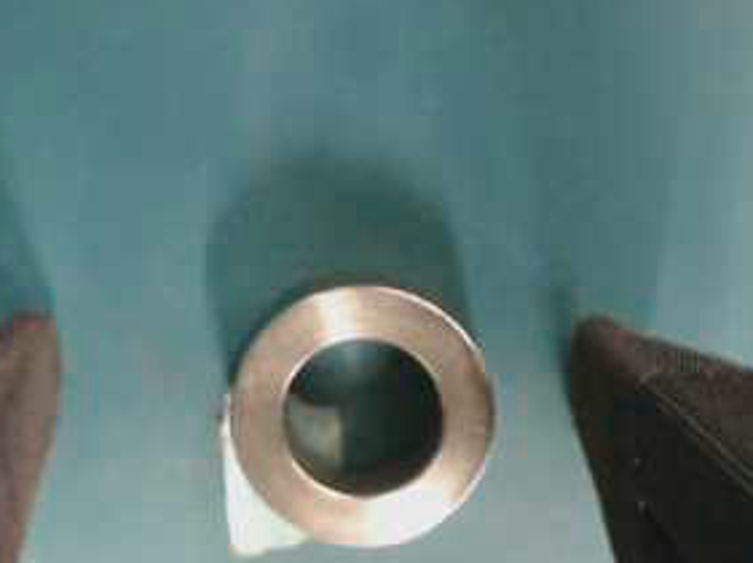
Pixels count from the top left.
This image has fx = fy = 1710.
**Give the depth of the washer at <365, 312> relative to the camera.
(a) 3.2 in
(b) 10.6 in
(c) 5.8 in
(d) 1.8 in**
c

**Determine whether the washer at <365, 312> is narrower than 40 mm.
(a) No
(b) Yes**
b

